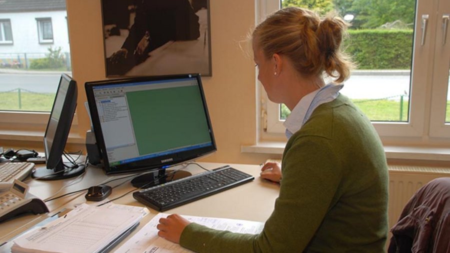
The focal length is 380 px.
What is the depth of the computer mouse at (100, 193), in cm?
139.7
